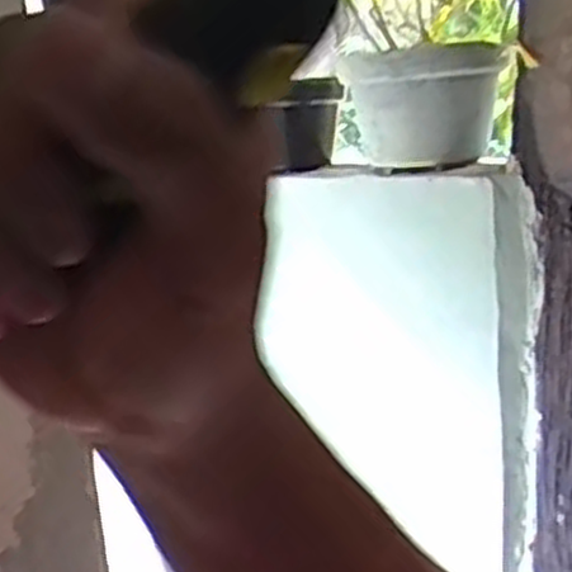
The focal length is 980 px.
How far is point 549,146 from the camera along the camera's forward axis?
117.6cm

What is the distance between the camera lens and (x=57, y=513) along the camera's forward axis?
1.126ft

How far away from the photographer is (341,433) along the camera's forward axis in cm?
144.8

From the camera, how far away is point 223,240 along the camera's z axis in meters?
0.193

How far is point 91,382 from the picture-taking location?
0.220 metres

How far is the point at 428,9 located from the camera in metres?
1.279

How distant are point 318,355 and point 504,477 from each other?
310mm

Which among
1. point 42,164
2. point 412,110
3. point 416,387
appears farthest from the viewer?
point 416,387

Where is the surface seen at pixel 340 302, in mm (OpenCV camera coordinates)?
(75, 23, 1362)

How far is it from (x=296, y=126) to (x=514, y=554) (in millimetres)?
685

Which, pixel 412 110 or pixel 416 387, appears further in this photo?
pixel 416 387

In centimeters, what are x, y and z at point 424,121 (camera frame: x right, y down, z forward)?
(17.2, -20.6, 125.6)

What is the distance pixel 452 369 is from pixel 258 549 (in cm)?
109.9

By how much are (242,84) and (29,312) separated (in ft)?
0.216

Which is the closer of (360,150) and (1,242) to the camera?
(1,242)

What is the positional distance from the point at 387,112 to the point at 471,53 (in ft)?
0.395

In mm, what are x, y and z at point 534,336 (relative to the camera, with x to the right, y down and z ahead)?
(315, 66, 1266)

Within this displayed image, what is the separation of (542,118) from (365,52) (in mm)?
238

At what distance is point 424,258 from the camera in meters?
1.287

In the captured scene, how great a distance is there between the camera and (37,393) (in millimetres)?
230

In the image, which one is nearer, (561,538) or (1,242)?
(1,242)

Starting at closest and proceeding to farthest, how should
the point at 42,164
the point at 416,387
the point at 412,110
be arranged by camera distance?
the point at 42,164
the point at 412,110
the point at 416,387

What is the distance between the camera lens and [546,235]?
48.00 inches
